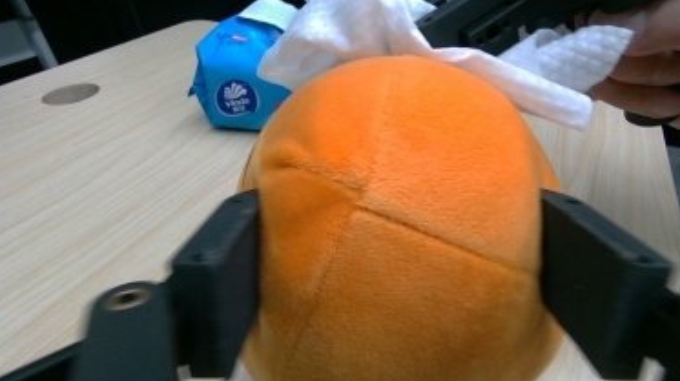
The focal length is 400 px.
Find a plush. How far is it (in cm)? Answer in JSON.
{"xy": [398, 172], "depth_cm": 7.9}
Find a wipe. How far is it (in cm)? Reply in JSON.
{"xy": [352, 24], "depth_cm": 12.4}
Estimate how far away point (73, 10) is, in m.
1.648
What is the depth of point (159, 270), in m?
0.212
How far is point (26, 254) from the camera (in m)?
0.222
